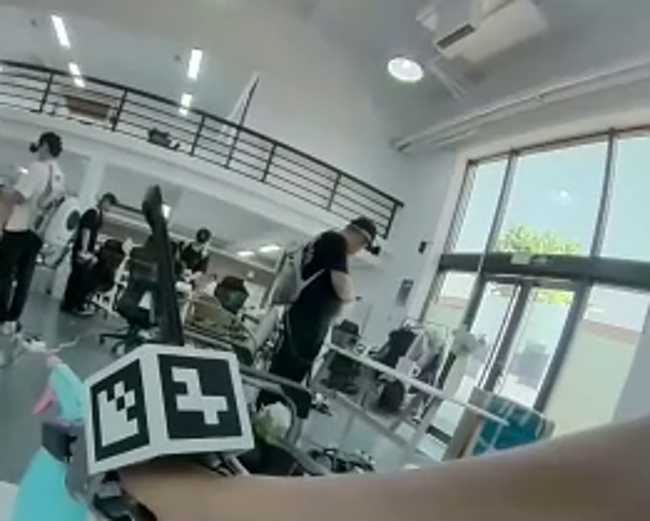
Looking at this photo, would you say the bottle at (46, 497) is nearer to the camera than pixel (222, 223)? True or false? True.
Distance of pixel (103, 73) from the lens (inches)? Estimated at 212.3 inches.
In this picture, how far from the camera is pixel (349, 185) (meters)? Roughly 6.522 meters from the viewpoint.
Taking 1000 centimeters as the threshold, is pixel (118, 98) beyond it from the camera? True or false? False.
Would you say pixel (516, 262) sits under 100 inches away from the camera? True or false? False.
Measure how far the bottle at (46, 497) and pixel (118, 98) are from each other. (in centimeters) Just about 634.0 centimeters.
